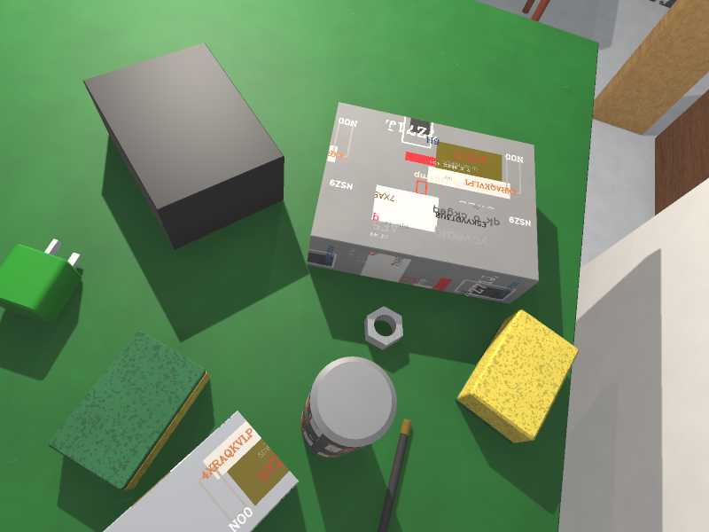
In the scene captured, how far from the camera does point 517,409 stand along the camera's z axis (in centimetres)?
38.6

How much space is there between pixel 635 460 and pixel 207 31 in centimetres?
91.1

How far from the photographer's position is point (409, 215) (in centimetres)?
42.6

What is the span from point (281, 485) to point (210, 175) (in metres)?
0.25

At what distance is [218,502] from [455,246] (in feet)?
0.90

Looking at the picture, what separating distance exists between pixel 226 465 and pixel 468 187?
0.32 m

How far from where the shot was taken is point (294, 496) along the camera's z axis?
0.37 metres

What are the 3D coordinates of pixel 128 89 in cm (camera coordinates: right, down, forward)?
(-20.5, -16.0, 42.3)

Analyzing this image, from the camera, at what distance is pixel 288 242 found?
1.522 ft

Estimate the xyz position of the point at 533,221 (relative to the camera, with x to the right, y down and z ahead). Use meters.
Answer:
(0.169, -0.042, 0.444)

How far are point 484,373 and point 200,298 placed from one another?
25.9 cm

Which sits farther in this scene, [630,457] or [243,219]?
[630,457]

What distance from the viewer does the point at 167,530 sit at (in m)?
0.29

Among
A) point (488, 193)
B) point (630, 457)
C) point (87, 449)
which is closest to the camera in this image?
point (87, 449)

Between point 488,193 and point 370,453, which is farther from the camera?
point 488,193

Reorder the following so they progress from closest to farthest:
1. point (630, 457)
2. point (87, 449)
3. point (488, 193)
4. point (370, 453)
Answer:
point (87, 449), point (370, 453), point (488, 193), point (630, 457)

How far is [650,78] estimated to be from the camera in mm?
1583

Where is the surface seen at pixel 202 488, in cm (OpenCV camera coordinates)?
(-9.8, 14.3, 30.2)

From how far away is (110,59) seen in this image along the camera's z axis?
1.726 feet

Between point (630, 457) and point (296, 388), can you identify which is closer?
point (296, 388)

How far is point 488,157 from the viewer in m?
0.47

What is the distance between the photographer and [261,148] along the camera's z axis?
41.8cm

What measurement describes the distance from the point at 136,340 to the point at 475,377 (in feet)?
0.93
